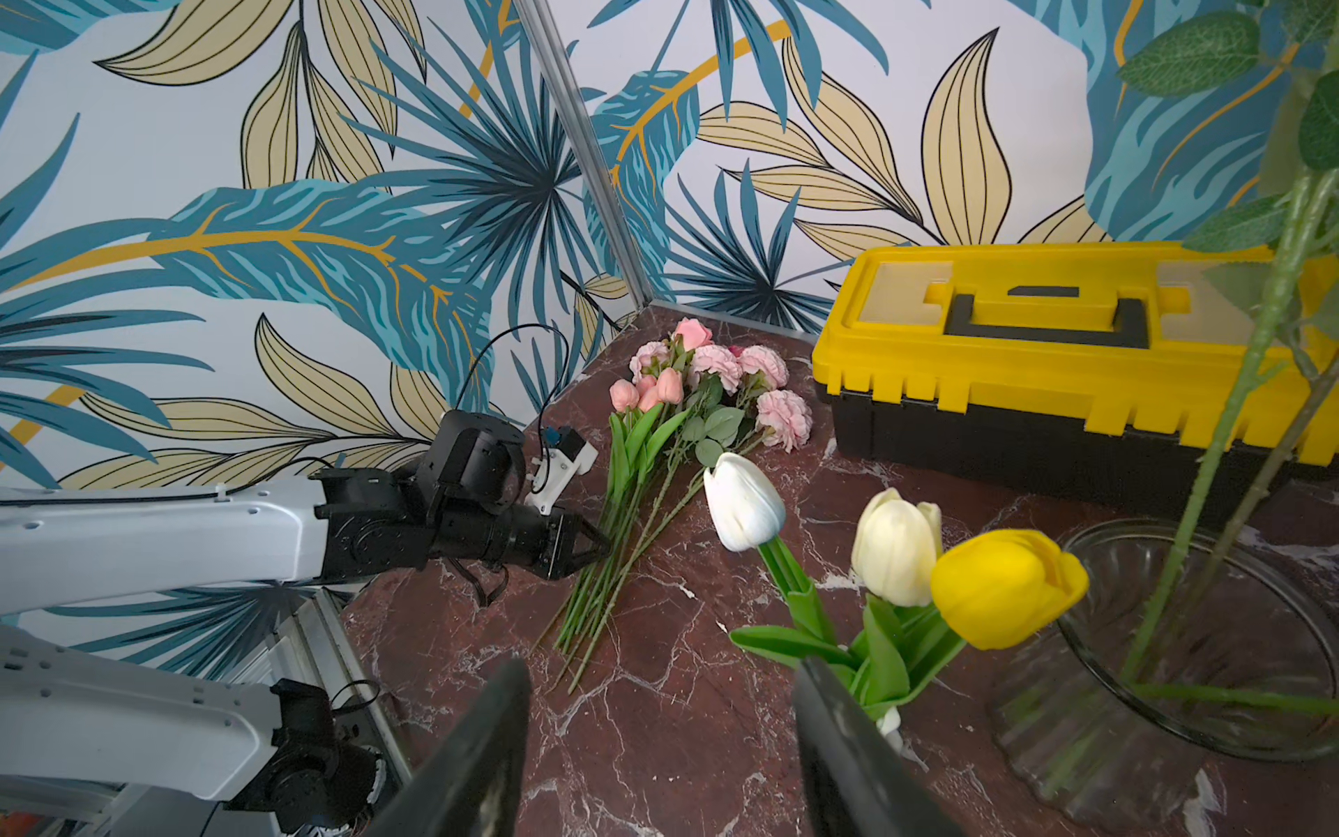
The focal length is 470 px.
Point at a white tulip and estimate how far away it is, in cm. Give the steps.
Position in the image: (746, 503)
Endpoints: (710, 513), (772, 485)
Span in the image = sqrt((772 - 710)^2 + (513 - 485)^2) = 68 px
Real span: about 3.2 cm
Distance = focal length * real span / span in the image = 470 * 3.2 / 68 = 22.1 cm
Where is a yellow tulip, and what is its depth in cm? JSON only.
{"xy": [1006, 582], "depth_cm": 15.5}
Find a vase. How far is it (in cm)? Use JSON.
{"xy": [1104, 751], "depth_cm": 26.9}
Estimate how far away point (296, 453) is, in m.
0.640
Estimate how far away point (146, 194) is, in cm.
47.8
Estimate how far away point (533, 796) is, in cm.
44.5
